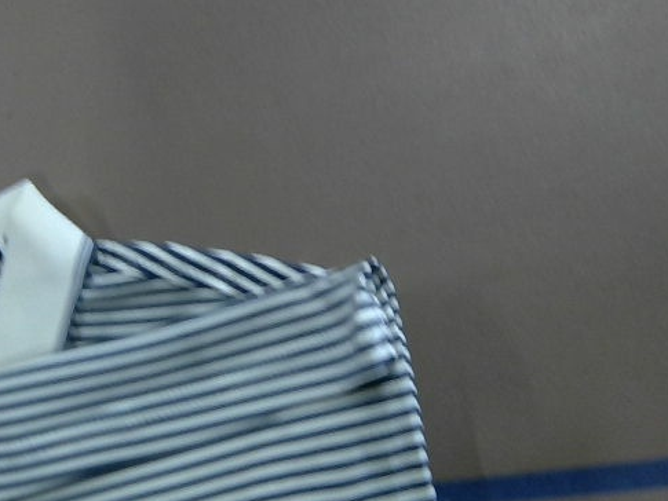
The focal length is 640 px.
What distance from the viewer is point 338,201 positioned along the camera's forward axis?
0.832ft

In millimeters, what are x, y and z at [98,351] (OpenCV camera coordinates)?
(-94, 40, 255)

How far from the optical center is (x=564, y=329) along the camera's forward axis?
0.232 meters

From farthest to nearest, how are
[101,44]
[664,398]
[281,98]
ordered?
1. [101,44]
2. [281,98]
3. [664,398]

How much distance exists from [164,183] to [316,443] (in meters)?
0.124

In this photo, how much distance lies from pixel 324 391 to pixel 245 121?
11.5 centimetres

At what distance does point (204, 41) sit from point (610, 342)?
0.664ft

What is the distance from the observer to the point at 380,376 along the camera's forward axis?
229 mm

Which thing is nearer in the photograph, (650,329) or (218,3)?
(650,329)

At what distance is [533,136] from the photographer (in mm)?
240

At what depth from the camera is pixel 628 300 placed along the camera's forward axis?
22.8cm

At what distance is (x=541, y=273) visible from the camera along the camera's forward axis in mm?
235

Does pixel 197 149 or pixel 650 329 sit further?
pixel 197 149

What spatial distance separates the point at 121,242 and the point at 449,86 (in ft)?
0.489

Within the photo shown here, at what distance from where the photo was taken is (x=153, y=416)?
0.247 meters

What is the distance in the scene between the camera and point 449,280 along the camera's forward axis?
24.2 cm

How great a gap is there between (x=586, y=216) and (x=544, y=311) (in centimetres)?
3.8

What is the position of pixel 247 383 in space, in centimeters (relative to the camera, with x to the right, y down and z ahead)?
(-3.3, 5.0, 24.2)

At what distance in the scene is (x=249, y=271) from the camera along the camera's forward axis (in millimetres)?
251

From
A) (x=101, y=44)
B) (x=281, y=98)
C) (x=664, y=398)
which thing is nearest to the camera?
(x=664, y=398)

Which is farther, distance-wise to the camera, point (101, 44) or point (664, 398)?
point (101, 44)

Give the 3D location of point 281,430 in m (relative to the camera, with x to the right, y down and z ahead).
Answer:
(-0.019, 0.066, 0.238)

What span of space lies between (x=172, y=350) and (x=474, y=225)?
0.126 m
